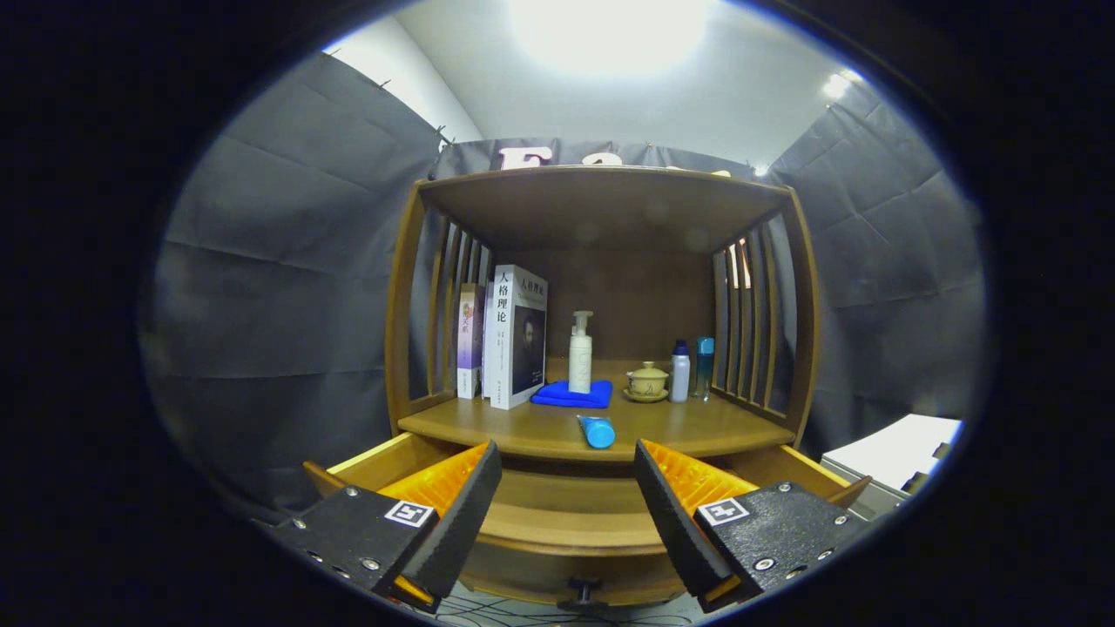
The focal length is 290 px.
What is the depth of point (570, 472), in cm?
41.2
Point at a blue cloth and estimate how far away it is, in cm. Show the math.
Pixel: (555, 394)
Edge pixels: (536, 394), (611, 394)
Size in the image = 611 - 536 = 75 px
True size ~ 13.7 cm
Distance = focal length * true size / size in the image = 290 * 13.7 / 75 = 53.0 cm
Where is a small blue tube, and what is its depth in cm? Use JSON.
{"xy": [598, 429], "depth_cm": 29.2}
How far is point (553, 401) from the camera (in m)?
0.482
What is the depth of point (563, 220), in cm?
49.0
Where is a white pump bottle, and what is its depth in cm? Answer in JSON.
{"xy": [578, 340], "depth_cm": 53.8}
